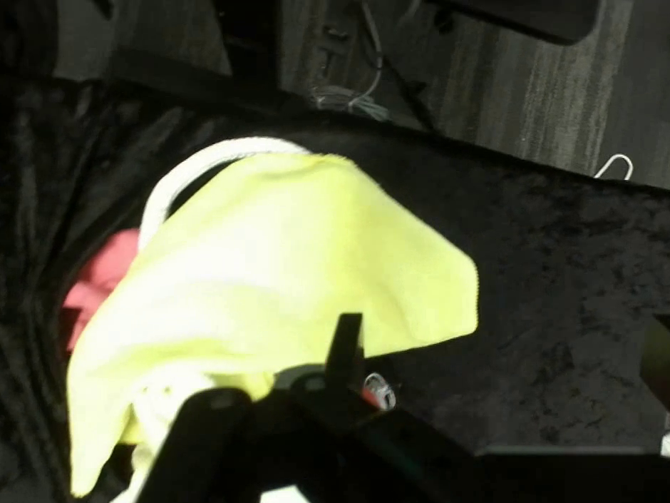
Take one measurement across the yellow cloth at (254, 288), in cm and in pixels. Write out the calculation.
True size ~ 23.7 cm
Edge pixels: (69, 366), (419, 219)
Apparent size = sqrt((419 - 69)**2 + (366 - 219)**2) = 380 px
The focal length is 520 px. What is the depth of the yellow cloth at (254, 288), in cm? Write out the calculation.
Distance from the camera = focal length * true size / apparent size = 520 * 23.7 / 380 = 32.4 cm
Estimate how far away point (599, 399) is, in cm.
46.6
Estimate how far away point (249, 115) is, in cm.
39.5
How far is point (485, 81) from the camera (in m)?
1.40
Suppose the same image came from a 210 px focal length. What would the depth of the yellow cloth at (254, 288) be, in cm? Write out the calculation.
Distance from the camera = focal length * true size / apparent size = 210 * 23.7 / 380 = 13.1 cm
